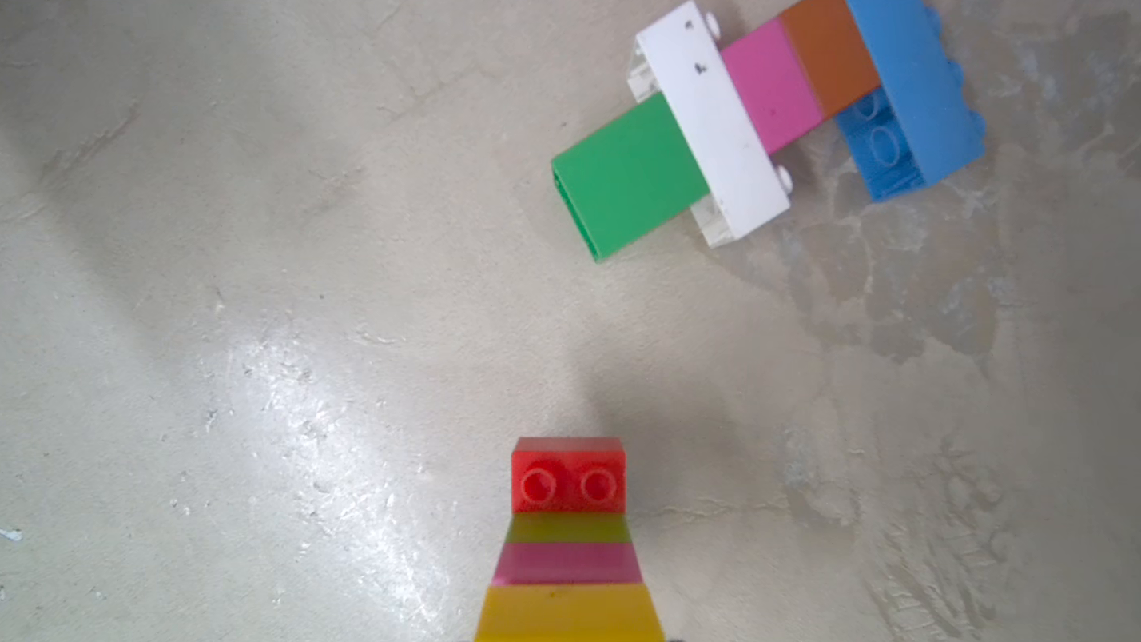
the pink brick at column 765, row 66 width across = 20 mm
